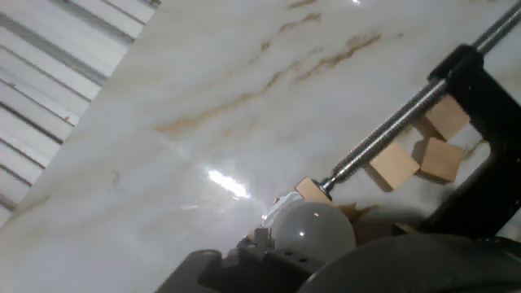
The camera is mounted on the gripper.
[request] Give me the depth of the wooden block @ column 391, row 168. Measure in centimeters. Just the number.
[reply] 31.7
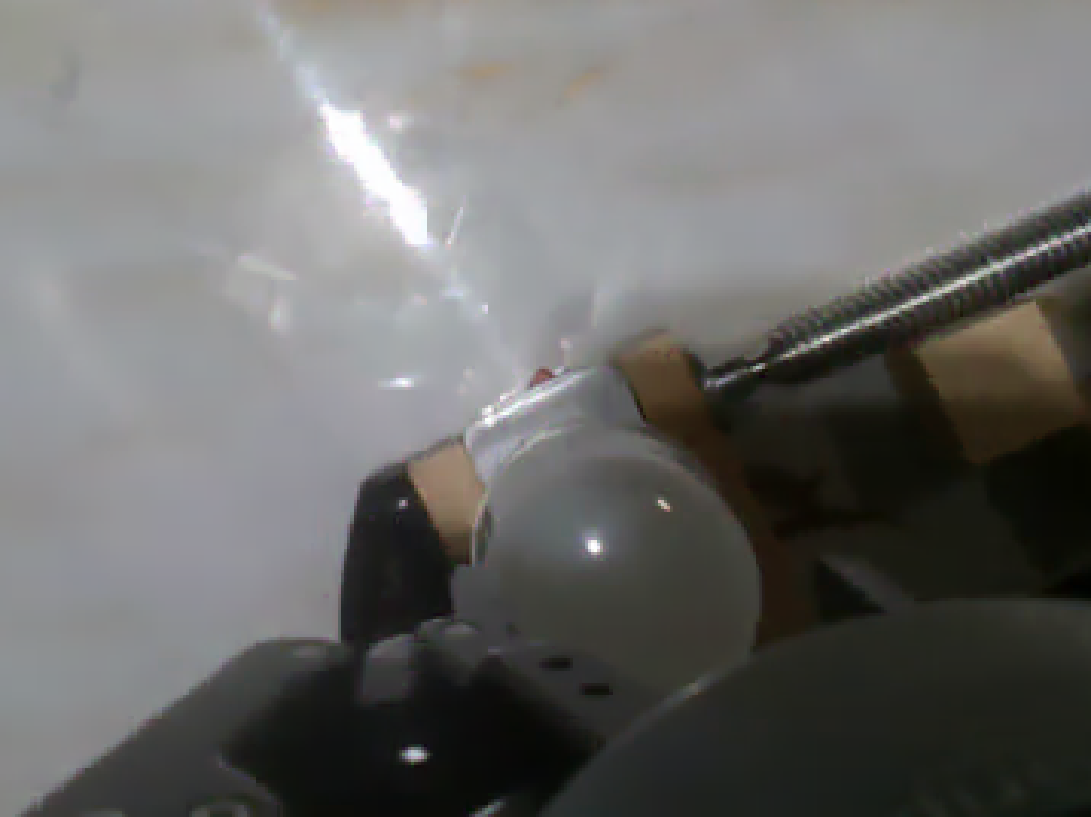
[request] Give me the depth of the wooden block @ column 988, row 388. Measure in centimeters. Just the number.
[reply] 31.5
